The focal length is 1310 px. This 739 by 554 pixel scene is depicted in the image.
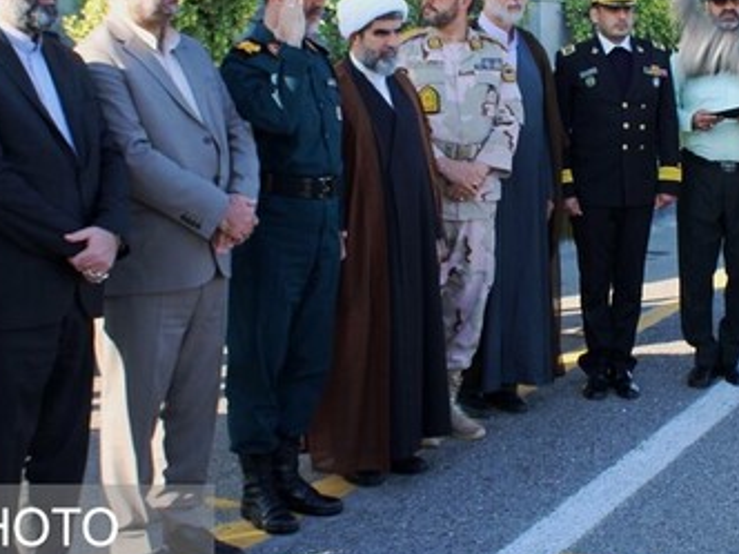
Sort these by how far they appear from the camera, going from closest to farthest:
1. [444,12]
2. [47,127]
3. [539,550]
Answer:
[47,127], [539,550], [444,12]

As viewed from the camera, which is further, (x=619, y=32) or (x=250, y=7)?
(x=250, y=7)

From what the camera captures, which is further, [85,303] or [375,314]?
[375,314]

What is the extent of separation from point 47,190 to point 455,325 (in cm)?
261

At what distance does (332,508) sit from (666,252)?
6.84m

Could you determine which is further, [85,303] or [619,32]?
[619,32]

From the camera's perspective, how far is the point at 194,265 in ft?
14.7

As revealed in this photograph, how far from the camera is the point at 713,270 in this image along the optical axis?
6969 mm

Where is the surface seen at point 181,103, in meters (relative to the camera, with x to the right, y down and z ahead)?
(-0.64, -0.59, 4.45)

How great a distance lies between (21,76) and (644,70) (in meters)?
3.79

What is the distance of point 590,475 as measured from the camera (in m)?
5.41

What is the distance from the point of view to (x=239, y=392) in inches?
194

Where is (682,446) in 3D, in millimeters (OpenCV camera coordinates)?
(1399, 757, 5783)

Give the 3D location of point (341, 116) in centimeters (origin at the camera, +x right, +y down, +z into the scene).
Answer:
(-11, -64, 520)

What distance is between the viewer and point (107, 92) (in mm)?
4288

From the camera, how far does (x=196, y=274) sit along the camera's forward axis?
4.48 m

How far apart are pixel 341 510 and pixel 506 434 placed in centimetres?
127

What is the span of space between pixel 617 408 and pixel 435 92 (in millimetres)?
1833

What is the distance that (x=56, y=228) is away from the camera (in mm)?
3821

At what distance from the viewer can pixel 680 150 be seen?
6867 millimetres

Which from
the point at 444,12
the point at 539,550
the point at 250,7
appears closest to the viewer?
the point at 539,550

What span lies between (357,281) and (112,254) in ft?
4.94

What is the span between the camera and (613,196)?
21.9ft
